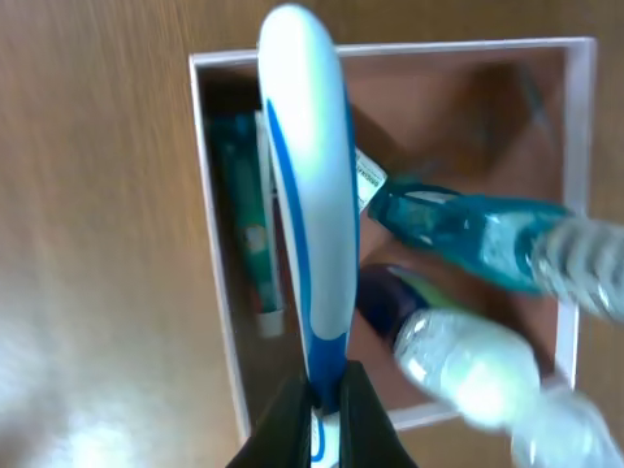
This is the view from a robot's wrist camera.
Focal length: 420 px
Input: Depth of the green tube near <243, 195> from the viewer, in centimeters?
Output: Somewhere near 24.4 cm.
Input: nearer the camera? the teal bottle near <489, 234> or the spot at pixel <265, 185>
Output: The teal bottle near <489, 234> is closest.
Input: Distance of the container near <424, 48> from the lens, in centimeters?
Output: Somewhere near 19.1 cm.
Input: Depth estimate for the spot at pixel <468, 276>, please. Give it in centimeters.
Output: That's 31.5 cm.
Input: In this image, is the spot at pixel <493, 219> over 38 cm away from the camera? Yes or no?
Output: no
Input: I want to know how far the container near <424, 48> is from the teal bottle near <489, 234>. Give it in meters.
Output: My estimate is 0.090 m.
